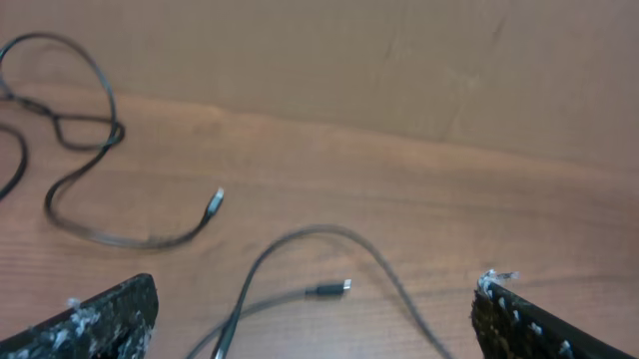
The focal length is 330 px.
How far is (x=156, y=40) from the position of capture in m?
0.435

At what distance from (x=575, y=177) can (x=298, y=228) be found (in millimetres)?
526

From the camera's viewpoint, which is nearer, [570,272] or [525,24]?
[570,272]

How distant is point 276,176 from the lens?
1.334ft

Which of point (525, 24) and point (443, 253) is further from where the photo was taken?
point (525, 24)

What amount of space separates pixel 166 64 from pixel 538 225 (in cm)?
56.6

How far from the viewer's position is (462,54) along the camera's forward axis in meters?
0.473

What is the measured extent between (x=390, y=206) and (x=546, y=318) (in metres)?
0.340

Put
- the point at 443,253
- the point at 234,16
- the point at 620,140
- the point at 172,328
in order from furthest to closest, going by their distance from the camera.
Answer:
the point at 620,140 → the point at 234,16 → the point at 443,253 → the point at 172,328

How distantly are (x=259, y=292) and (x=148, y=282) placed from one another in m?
0.208

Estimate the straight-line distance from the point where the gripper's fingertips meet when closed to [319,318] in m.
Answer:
0.203

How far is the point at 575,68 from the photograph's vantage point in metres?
0.498

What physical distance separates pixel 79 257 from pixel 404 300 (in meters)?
0.293

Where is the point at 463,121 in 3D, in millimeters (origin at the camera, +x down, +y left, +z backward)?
(-100, -243, -548)

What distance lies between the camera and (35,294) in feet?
0.809

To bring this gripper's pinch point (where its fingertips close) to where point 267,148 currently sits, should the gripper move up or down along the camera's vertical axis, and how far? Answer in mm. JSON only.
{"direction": "up", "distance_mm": 78}

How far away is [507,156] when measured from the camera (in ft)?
1.892

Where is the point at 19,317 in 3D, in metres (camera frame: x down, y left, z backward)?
(0.099, 0.218, -0.233)

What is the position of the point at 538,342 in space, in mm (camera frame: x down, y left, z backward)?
(35, -47, -69)

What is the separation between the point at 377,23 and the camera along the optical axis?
1.438 feet

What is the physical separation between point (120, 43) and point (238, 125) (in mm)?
188

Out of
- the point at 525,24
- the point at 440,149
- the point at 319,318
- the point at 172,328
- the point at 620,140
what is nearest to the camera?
the point at 172,328

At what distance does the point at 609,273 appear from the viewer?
39.7 centimetres

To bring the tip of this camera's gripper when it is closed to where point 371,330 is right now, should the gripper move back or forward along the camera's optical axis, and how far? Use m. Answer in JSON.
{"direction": "forward", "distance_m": 0.185}

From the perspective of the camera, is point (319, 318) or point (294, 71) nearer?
point (319, 318)

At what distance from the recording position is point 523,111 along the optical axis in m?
0.542

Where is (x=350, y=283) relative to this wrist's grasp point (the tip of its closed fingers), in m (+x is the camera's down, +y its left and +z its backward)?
(0.066, -0.030, -0.216)
